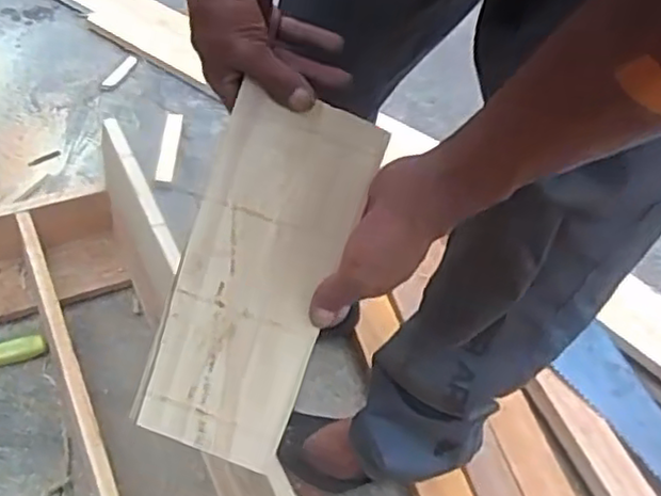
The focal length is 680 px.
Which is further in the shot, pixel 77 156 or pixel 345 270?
pixel 77 156

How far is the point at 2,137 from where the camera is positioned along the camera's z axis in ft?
3.670

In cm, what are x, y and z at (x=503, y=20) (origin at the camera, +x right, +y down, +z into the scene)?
(12.4, -17.7, 58.6)

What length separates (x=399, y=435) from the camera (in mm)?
739

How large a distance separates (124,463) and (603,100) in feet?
2.237

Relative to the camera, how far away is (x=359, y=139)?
1.786 ft

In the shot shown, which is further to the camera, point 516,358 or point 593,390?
point 593,390

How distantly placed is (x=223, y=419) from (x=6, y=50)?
3.517ft

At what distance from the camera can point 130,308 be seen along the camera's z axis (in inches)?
37.95

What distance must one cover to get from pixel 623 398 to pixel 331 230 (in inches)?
24.04

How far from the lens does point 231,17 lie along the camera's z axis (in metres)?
0.505

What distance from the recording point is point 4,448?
796 mm

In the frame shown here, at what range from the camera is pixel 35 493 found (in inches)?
30.58

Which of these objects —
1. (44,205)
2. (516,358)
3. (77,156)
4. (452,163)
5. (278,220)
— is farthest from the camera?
(77,156)

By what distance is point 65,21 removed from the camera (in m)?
1.371

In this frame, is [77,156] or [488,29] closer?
[488,29]

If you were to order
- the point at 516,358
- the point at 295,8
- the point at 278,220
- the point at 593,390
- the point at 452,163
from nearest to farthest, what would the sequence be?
1. the point at 452,163
2. the point at 278,220
3. the point at 295,8
4. the point at 516,358
5. the point at 593,390

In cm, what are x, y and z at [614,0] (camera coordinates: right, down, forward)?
(13.0, -12.1, 38.2)

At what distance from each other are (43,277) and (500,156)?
2.031 ft

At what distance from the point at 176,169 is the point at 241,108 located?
2.155ft

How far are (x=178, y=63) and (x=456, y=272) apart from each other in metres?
0.820

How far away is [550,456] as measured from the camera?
0.934 m

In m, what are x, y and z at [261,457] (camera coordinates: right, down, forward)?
(-0.056, 0.160, 0.529)
